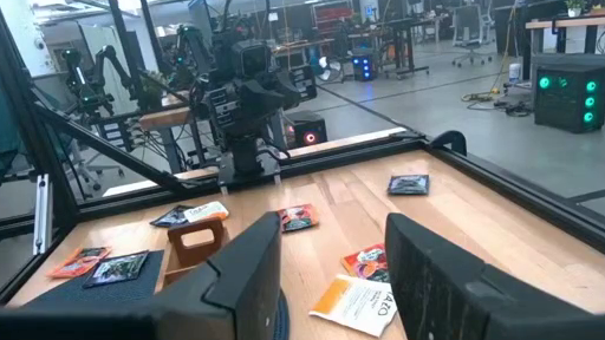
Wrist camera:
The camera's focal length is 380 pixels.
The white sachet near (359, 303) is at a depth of 0.39 m.
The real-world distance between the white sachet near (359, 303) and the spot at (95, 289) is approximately 0.35 m.
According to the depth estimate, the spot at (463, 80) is 4.68 m from the camera.
